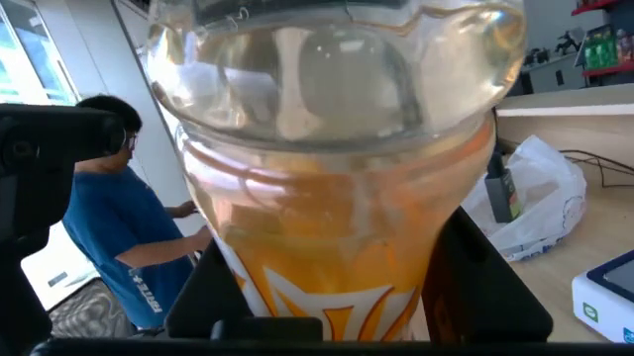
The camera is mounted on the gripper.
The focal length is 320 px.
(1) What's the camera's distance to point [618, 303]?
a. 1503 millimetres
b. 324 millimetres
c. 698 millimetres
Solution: b.
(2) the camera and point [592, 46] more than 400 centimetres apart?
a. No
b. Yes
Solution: a.
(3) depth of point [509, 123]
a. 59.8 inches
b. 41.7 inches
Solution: b.
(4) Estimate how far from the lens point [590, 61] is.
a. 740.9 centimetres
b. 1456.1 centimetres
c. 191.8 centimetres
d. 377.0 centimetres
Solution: c.
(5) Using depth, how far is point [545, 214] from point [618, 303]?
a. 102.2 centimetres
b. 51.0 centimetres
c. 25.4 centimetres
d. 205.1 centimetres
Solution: c.
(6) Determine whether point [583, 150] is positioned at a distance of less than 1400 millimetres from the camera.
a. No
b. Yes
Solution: b.
